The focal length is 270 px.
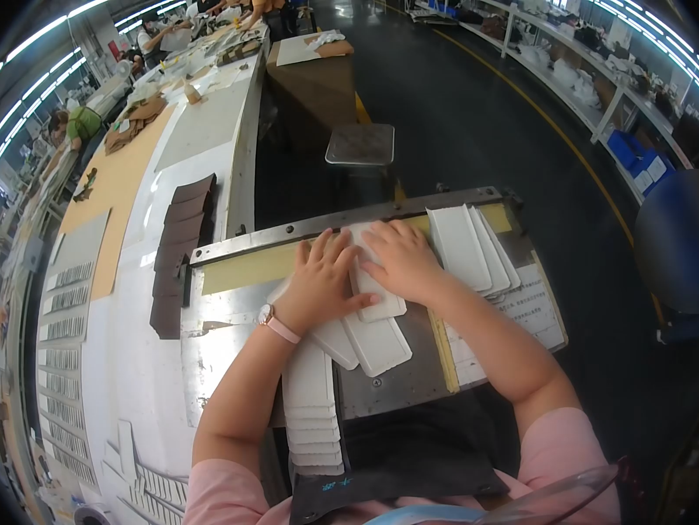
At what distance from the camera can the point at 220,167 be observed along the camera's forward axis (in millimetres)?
717

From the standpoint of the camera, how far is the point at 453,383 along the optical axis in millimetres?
321

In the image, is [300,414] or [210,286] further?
[210,286]

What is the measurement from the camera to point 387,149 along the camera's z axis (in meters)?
1.088

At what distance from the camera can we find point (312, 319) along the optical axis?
332 millimetres

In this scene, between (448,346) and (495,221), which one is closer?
(448,346)

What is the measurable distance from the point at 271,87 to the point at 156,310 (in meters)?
1.409

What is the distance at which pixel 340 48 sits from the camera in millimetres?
1104

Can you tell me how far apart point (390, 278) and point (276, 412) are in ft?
0.791

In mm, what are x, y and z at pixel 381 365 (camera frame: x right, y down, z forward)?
(42, 137, 338)

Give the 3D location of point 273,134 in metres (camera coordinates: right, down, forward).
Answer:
(-0.525, -0.883, 1.667)

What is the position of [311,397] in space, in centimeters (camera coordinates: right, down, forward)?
(-5.1, 17.7, 32.1)

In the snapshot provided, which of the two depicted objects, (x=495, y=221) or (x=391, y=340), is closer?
(x=391, y=340)

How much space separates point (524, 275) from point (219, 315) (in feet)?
1.645

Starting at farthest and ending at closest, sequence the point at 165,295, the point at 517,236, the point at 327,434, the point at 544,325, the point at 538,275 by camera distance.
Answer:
1. the point at 165,295
2. the point at 517,236
3. the point at 538,275
4. the point at 544,325
5. the point at 327,434

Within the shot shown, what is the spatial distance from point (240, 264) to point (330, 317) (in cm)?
19.5

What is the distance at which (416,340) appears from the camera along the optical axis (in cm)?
35.2

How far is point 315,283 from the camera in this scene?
0.347 m

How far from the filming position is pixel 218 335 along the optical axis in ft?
1.250

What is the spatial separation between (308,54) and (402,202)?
48.89 inches

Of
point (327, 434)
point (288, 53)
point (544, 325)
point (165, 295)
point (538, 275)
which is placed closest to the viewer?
point (327, 434)

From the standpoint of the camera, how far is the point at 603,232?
1.295 meters

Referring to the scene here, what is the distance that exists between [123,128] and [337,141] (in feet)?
3.990
